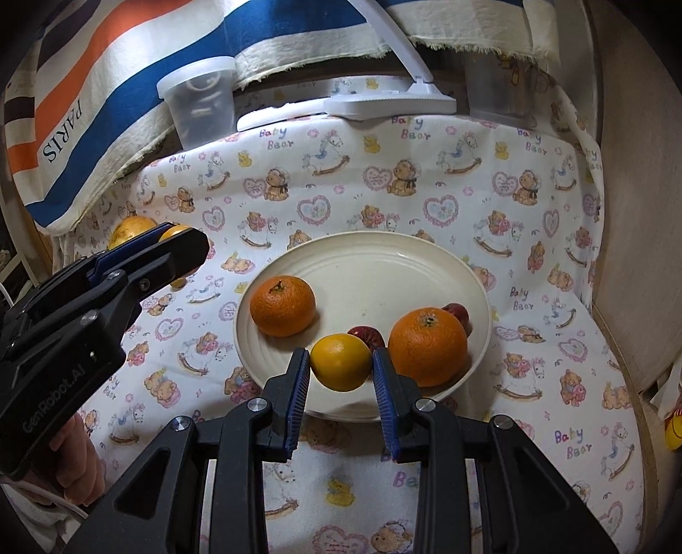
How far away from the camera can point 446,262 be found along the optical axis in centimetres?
22.4

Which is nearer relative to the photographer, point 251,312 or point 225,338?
point 251,312

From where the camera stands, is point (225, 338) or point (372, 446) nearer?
point (372, 446)

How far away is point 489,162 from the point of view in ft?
0.675

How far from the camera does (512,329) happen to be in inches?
8.15

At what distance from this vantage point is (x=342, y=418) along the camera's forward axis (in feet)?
0.405

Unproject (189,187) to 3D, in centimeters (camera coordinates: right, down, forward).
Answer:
(-18.6, -12.2, 26.7)

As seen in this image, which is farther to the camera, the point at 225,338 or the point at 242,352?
the point at 225,338

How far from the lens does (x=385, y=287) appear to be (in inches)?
8.94

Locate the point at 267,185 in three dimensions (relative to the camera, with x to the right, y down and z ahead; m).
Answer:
(-0.079, -0.109, 0.259)

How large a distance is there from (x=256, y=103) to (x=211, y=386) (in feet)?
1.198

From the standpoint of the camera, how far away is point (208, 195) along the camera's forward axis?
0.273 meters

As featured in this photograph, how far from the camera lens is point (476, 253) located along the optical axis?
236mm

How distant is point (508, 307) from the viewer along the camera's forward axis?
0.750ft

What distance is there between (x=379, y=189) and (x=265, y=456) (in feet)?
0.796

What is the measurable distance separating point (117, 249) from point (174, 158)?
222 millimetres

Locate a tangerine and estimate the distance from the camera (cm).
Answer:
(282, 305), 17.9 cm

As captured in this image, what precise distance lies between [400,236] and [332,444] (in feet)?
0.650
